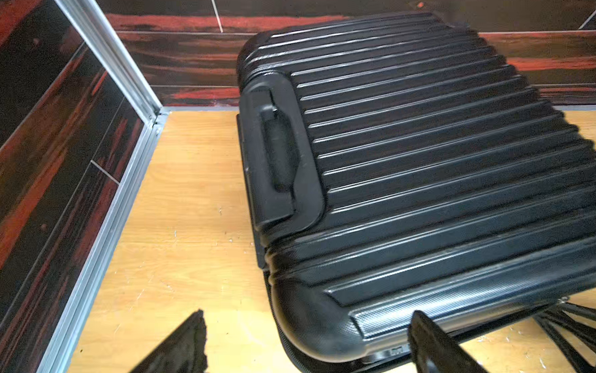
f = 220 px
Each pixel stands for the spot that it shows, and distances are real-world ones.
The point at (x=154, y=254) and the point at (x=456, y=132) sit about 45.9 centimetres from each other.
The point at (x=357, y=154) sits 21.7 centimetres from the camera.
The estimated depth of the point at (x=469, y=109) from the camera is 24.6 centimetres.
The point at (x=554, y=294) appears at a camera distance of 17.2 centimetres.
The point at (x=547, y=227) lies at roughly 18.1 centimetres from the camera.
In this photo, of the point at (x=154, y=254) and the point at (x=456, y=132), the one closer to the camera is the point at (x=456, y=132).
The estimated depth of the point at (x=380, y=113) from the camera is 24.2 centimetres.
